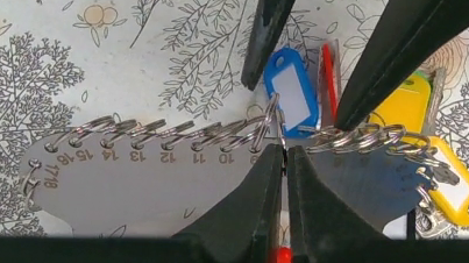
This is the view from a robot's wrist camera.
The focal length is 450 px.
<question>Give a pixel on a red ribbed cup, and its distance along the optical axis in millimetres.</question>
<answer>I'd need a view that shows the red ribbed cup, and this one doesn't.</answer>
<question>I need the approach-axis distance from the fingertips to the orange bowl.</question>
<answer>This photo doesn't show any orange bowl.</answer>
